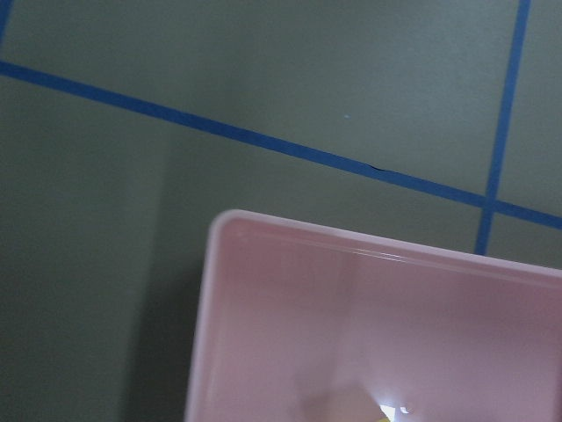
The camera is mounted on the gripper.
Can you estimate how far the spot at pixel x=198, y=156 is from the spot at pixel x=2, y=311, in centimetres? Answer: 18.5 cm.
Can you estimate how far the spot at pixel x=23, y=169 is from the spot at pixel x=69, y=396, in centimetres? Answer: 17.3 cm.
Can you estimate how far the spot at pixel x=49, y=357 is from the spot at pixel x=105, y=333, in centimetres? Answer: 4.4 cm.
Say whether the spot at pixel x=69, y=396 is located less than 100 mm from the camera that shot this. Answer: No.
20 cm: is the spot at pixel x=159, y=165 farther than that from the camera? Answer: Yes.
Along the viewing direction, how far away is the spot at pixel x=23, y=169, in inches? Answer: 12.0 in.
